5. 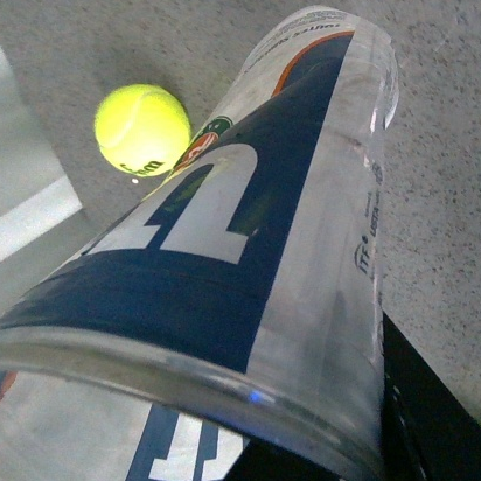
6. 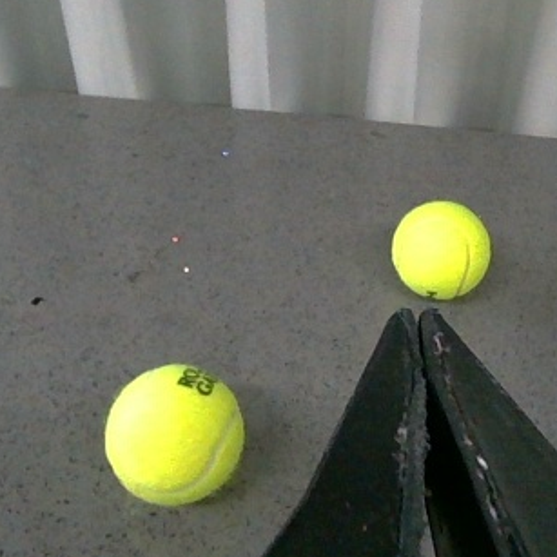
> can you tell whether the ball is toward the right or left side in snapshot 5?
left
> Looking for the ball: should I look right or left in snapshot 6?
left
